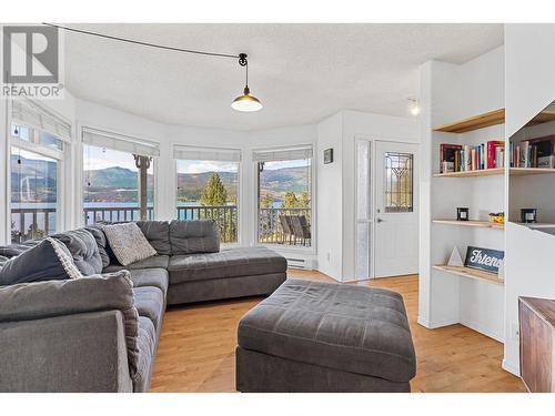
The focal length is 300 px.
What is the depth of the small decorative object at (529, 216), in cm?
172.7
